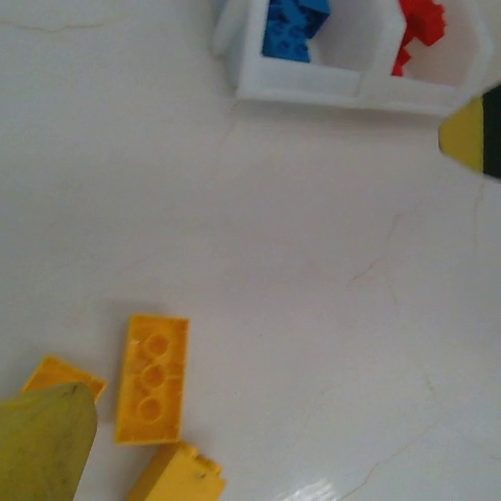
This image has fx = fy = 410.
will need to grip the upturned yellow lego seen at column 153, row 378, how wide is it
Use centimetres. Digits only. 3.2
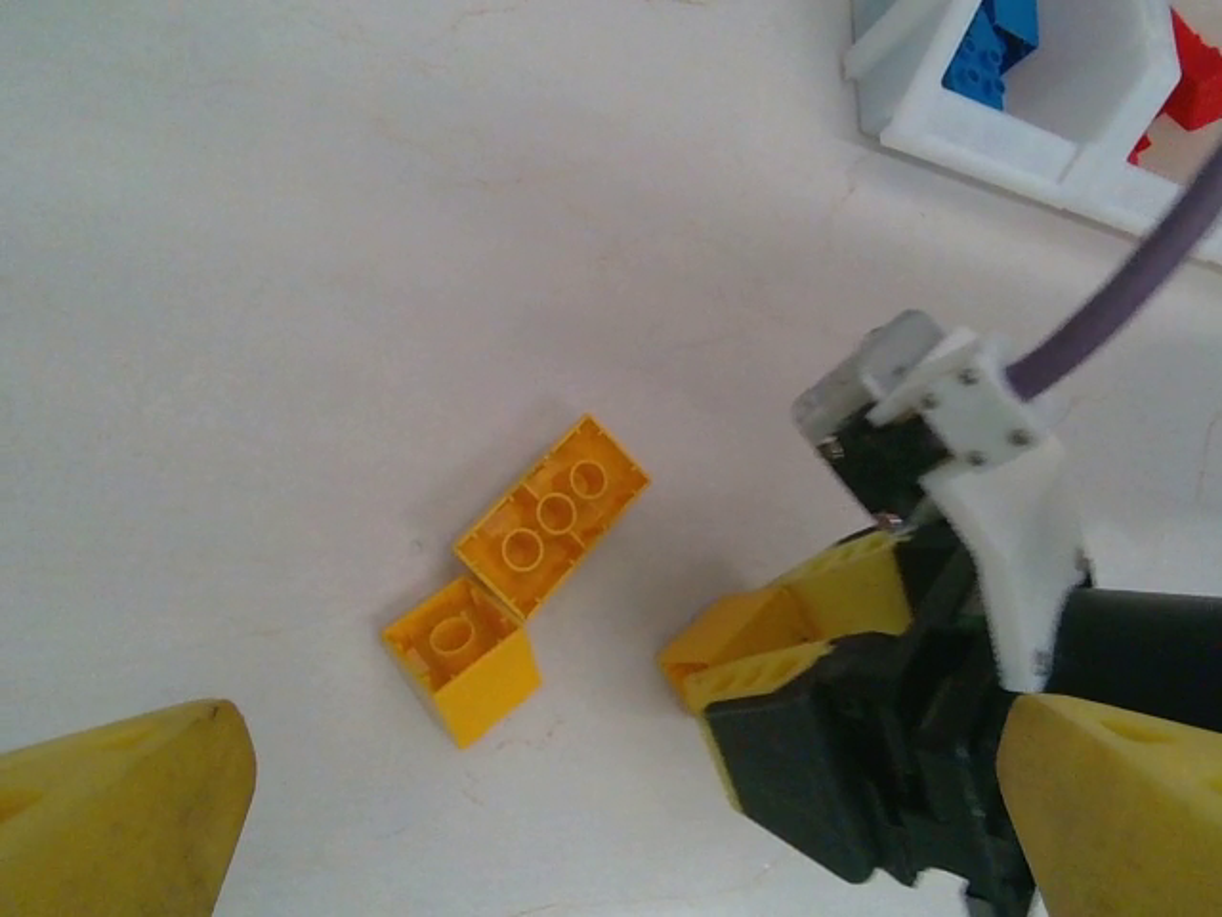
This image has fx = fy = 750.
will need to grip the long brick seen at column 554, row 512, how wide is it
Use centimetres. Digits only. 3.0
